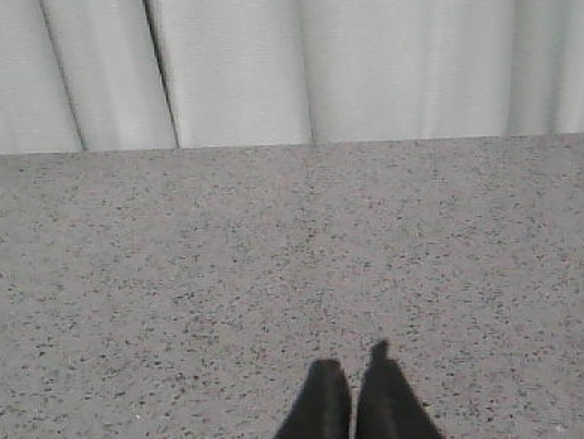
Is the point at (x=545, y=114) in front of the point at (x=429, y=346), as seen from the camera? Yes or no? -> no
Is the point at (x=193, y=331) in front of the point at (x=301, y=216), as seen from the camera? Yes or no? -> yes
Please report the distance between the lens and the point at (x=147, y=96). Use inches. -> 21.9
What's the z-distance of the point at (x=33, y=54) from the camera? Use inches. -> 21.3
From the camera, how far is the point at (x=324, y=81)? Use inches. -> 22.8
